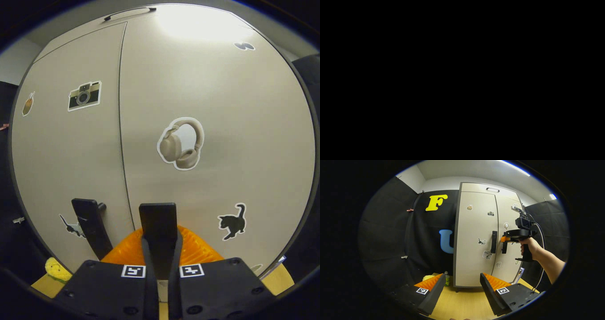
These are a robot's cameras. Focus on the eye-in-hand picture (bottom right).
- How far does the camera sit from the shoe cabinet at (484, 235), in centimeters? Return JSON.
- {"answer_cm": 41.5}
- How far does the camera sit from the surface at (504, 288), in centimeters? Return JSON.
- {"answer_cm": 6.4}
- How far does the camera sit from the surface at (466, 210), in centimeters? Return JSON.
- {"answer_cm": 41.3}
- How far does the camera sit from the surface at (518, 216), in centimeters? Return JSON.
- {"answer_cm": 38.4}
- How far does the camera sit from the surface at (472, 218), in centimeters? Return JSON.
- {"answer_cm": 41.4}
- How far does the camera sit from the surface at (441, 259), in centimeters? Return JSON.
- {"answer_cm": 84.5}
